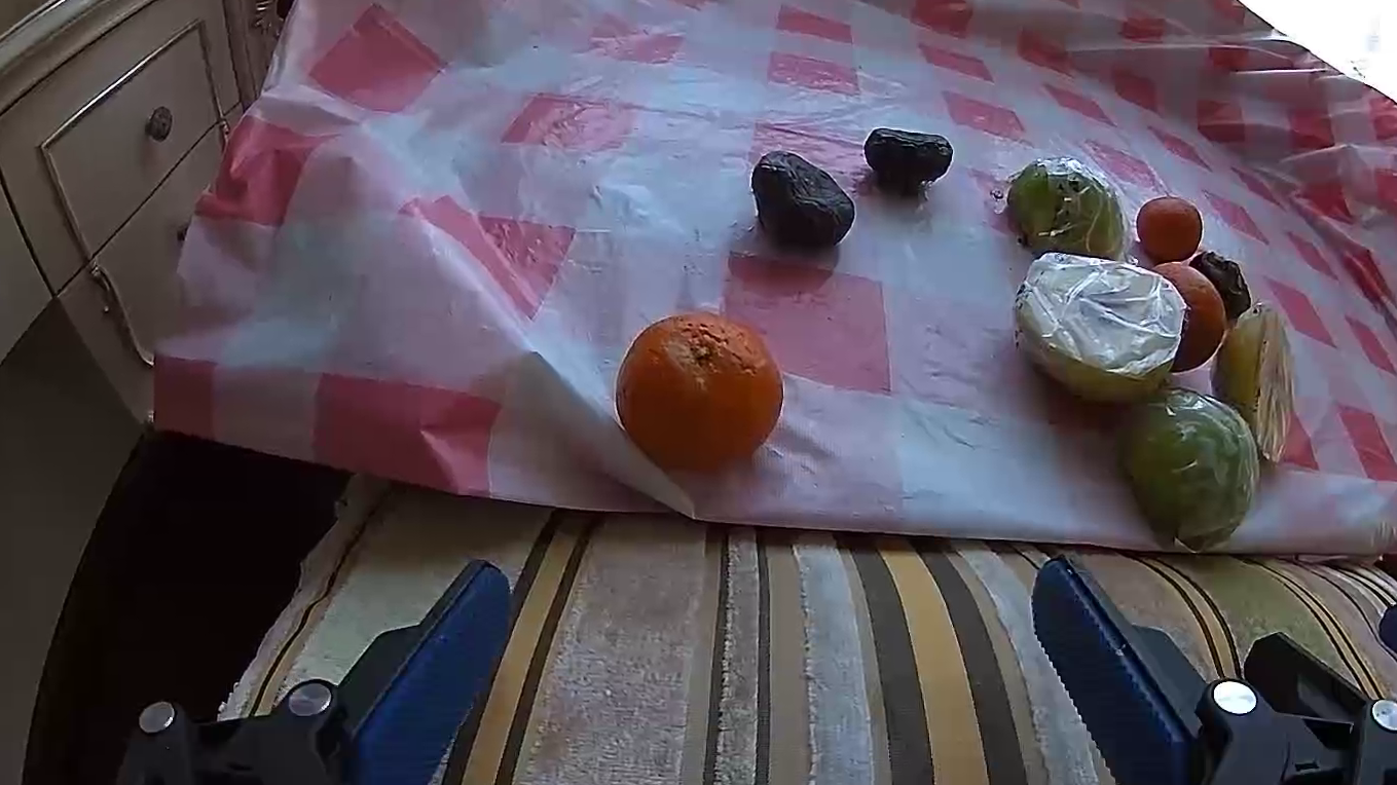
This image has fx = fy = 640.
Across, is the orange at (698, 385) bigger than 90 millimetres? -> no
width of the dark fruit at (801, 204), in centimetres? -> It measures about 4.0 centimetres.
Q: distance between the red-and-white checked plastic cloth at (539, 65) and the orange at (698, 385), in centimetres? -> 26.1 centimetres
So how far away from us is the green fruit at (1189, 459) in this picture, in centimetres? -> The depth is 16.7 centimetres.
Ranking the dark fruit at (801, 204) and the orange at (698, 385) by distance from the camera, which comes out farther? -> The dark fruit sits farther back.
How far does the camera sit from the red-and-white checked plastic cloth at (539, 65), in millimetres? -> The camera is 300 millimetres from the red-and-white checked plastic cloth at (539, 65).
